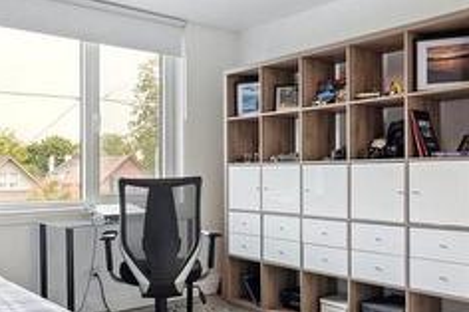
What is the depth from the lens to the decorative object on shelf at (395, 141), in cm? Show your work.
Edges: (395, 120), (394, 157)
Actual size across the view: about 22.3 cm
Apparent size = sqrt((395 - 394)^2 + (157 - 120)^2) = 37 px
Focal length: about 500 px
Depth = focal length * actual size / apparent size = 500 * 22.3 / 37 = 301.4 cm
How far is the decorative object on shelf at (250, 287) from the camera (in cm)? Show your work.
Edges: (250, 270), (250, 302)
Actual size across the view: about 26.1 cm
Apparent size = 302 - 270 = 32 px
Depth = focal length * actual size / apparent size = 500 * 26.1 / 32 = 407.8 cm
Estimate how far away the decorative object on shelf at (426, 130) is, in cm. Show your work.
Edges: (419, 110), (428, 156)
Actual size across the view: about 26.9 cm
Apparent size = sqrt((428 - 419)^2 + (156 - 110)^2) = 47 px
Depth = focal length * actual size / apparent size = 500 * 26.9 / 47 = 286.2 cm
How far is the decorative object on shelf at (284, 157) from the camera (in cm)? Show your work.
Edges: (268, 158), (299, 156)
Actual size across the view: about 22.3 cm
Apparent size = sqrt((299 - 268)^2 + (158 - 156)^2) = 31 px
Depth = focal length * actual size / apparent size = 500 * 22.3 / 31 = 359.7 cm
